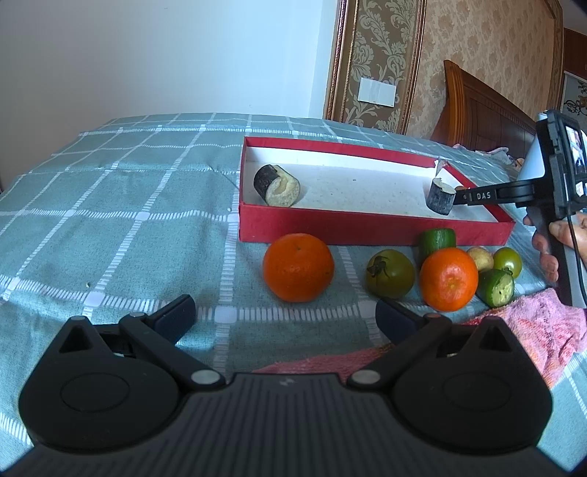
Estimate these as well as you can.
From where this photo was taken, how far away is pixel x=335, y=356 (mm)? -> 130 mm.
Give me the depth of pixel x=250, y=296. Use mm. -> 168 mm.
Please compute the straight-line distance between pixel x=335, y=356 and pixel x=350, y=439. Use mm. -> 94 mm.
I'd like the distance from the camera to pixel x=219, y=426. Use mm. -> 43 mm.
